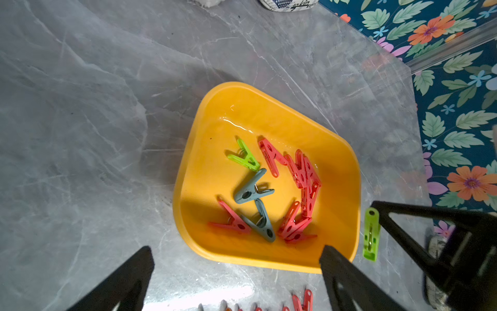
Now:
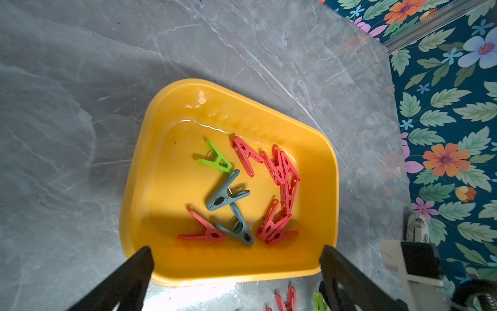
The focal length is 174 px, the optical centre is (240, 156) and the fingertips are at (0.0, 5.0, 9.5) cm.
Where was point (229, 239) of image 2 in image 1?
[253, 232]
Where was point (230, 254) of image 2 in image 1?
[254, 245]
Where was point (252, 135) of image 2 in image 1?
[278, 138]
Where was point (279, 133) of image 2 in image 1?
[304, 138]
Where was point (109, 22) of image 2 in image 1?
[165, 32]
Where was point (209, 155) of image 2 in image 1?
[239, 153]
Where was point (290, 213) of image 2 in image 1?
[310, 216]
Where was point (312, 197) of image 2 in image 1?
[332, 203]
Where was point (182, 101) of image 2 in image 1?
[224, 101]
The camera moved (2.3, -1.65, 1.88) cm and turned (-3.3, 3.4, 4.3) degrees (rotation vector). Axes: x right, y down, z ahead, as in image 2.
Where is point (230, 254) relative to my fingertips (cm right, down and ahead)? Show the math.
Same point in image 1: (254, 245)
Lens distortion: small
With the camera's turn undone = (254, 245) rotated by (3.3, -3.4, -4.3) degrees = (249, 232)
Disparity in y = 232 - 254 = -22 px
Pixels from centre = 232 - 156 = 76 px
Depth = (focal length · move down - pixels from centre · move ahead) / disparity = (174 · (-1.65) - 76 · 1.88) / (-22) = (-287.1 - 142.88) / (-22) = -429.98 / (-22) = 19.5 cm
Right of the camera ≈ -1.1 cm
Down from the camera ≈ 10.3 cm
Offset = (right, down, depth) - fingertips = (-1.1, 10.3, 19.5) - (0.0, 5.0, 9.5) = (-1.1, 5.3, 10.0) cm
Is that point where the fingertips would close? no
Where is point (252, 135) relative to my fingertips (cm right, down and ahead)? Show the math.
Same point in image 1: (278, 138)
Lens distortion: small
With the camera's turn undone = (278, 138) rotated by (3.3, -3.4, -4.3) degrees = (266, 126)
Disparity in x = 266 - 252 = 14 px
Pixels from centre = 266 - 240 = 26 px
Depth = (focal length · move right - pixels from centre · move ahead) / disparity = (174 · 2.3 - 26 · 1.88) / 14 = (400.2 - 48.88) / 14 = 351.32 / 14 = 25.1 cm
Right of the camera ≈ 1.7 cm
Down from the camera ≈ -2.8 cm
Offset = (right, down, depth) - fingertips = (1.7, -2.8, 25.1) - (0.0, 5.0, 9.5) = (1.7, -7.8, 15.6) cm
Is that point where the fingertips would close? no
